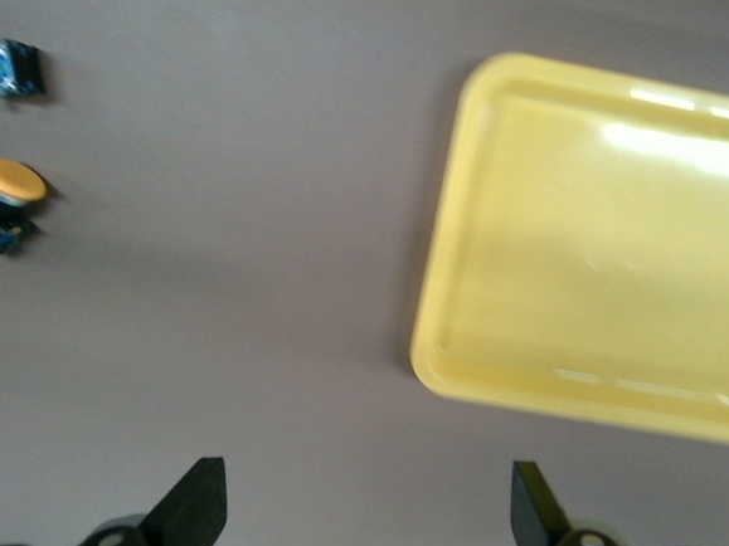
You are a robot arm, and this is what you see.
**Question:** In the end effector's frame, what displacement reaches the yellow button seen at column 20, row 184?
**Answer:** In the end effector's own frame, reaching the yellow button seen at column 20, row 184 takes a move of 27.5 centimeters left, 11.8 centimeters up and 21.5 centimeters forward.

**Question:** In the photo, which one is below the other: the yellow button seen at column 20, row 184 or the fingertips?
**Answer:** The fingertips appear below the yellow button seen at column 20, row 184 in the photo.

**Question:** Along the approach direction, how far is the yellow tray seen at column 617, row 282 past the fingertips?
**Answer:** The approach-axis offset between the TCP and the yellow tray is 24.5 centimeters.

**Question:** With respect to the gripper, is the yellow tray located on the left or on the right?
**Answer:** Relative to my fingers, the yellow tray is on my right.

